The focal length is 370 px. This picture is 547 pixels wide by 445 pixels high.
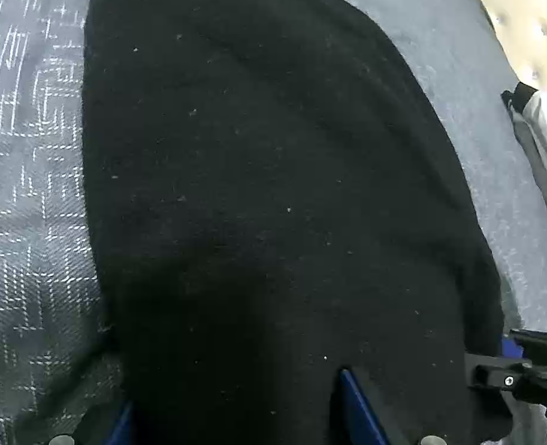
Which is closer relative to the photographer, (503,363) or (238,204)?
(238,204)

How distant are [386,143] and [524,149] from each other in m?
0.41

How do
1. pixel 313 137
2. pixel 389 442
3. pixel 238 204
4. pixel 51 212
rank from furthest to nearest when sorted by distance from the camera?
pixel 313 137 > pixel 238 204 > pixel 51 212 > pixel 389 442

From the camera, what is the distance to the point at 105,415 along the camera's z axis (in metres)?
0.08

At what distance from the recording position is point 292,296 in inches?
4.64

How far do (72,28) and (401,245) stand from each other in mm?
170

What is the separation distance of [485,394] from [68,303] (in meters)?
0.22

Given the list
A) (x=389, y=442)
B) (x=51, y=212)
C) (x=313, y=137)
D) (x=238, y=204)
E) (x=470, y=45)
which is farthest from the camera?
(x=470, y=45)

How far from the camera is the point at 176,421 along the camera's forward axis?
3.69 inches

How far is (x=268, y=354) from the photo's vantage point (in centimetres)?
10.4

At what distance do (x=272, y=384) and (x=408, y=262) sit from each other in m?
0.09

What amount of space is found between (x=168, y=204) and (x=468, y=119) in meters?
0.33

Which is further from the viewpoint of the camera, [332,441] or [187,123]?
[187,123]

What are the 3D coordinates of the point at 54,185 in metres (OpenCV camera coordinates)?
(-0.065, -0.013, 0.097)

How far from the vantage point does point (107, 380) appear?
0.318 ft

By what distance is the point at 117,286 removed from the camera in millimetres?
105

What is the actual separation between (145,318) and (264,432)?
50 millimetres

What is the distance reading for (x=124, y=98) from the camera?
0.12 m

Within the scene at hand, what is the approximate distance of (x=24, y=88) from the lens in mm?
97

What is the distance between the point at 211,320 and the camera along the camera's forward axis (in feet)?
0.35

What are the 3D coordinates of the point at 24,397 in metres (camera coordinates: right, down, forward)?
(-0.066, 0.044, 0.073)

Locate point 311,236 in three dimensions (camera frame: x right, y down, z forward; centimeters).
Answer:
(1.4, 0.5, 13.6)
